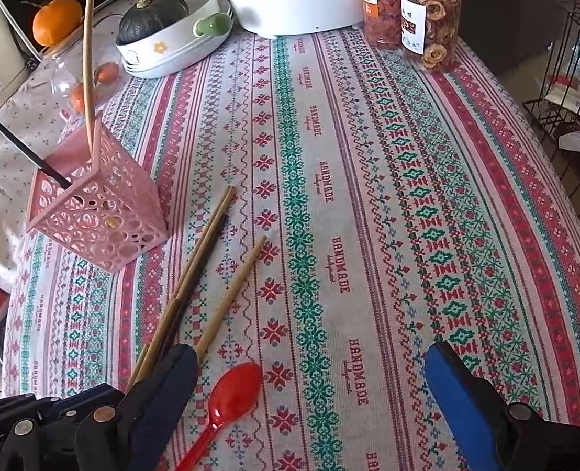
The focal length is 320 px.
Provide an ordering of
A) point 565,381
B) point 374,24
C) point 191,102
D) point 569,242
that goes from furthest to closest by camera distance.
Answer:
1. point 191,102
2. point 374,24
3. point 569,242
4. point 565,381

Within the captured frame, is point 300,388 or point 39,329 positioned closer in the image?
point 300,388

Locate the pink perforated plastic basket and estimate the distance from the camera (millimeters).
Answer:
(101, 216), 203 millimeters

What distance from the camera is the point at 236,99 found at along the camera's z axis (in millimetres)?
324

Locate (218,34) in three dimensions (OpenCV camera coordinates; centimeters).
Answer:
(-8.7, -23.6, 31.9)

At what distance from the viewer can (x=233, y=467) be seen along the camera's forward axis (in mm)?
163

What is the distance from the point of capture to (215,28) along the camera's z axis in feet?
1.020

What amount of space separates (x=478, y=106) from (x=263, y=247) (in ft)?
0.778

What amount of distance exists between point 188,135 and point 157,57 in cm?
14.3

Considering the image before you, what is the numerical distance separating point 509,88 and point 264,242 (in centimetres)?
83.5

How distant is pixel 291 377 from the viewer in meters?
0.185

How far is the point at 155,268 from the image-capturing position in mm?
246

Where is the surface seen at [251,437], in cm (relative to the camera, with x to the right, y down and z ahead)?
(-2.6, 12.4, 17.1)

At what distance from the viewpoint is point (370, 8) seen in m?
0.278

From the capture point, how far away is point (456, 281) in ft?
0.614

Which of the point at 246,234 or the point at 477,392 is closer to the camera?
the point at 477,392

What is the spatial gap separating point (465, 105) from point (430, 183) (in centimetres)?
10.7

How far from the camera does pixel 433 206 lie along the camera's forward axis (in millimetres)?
215
